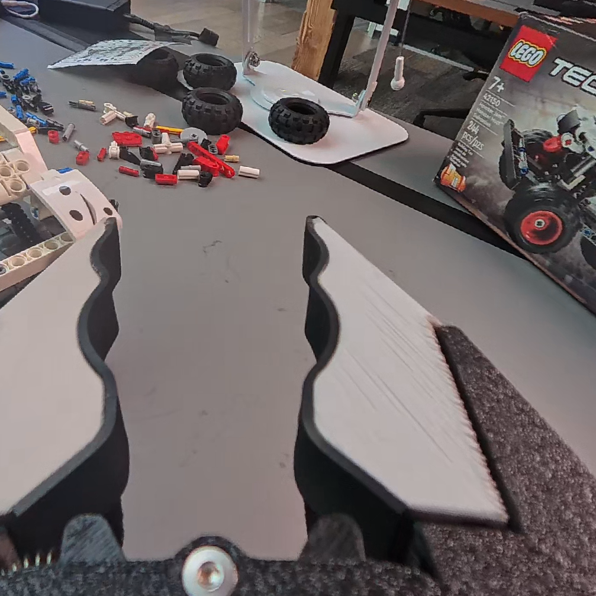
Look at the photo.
Q1. Where along the depth axis is the point at [306, 235], counting from the camera? A rough figure will do.
A1. 14 centimeters.

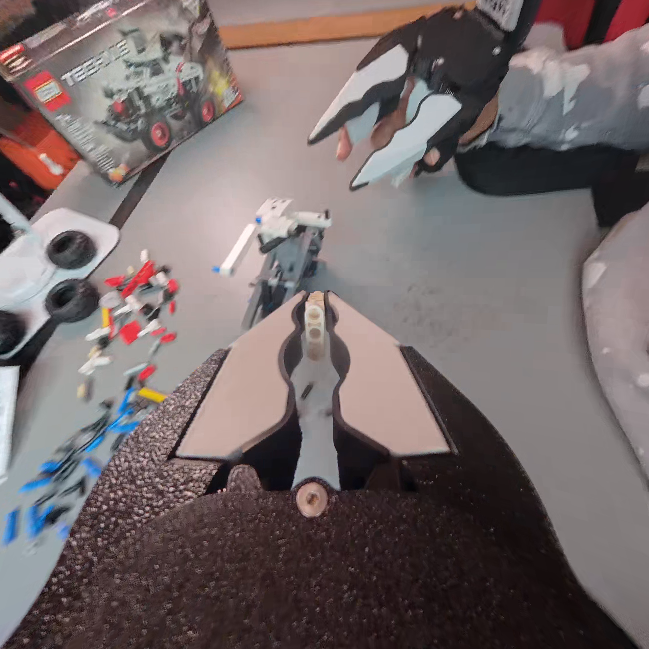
Q2. Where along the depth axis is the point at [153, 356], counting from the camera? A rough figure will do.
A2. 29 centimeters.

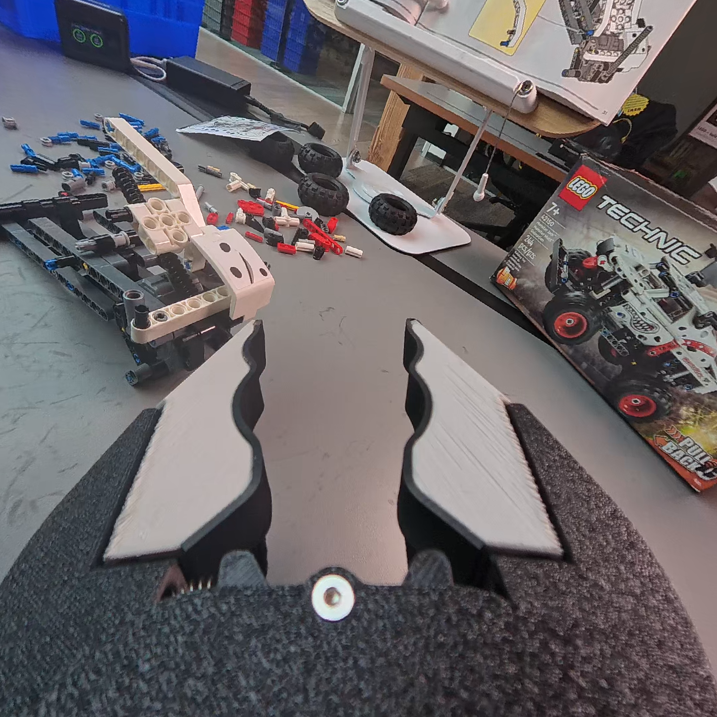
Q3. Where along the depth axis is the point at [498, 213], counting from the camera? A rough figure will do.
A3. 320 centimeters.

